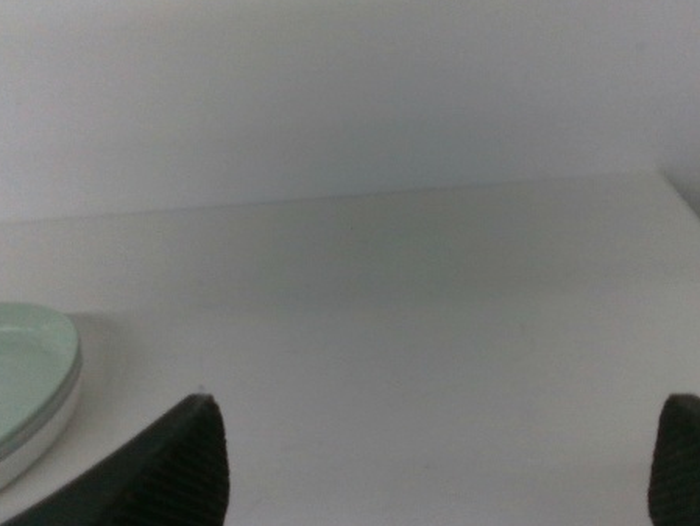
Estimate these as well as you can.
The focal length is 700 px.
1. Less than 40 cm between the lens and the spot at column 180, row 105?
No
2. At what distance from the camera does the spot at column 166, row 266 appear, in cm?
Approx. 57.6 cm
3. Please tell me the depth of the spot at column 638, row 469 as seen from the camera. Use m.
Approx. 0.324 m
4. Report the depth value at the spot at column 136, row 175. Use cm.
Approx. 66.6 cm
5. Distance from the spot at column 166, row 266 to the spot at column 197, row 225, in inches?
Approx. 3.0 in
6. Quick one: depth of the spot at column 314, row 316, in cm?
Approx. 47.9 cm
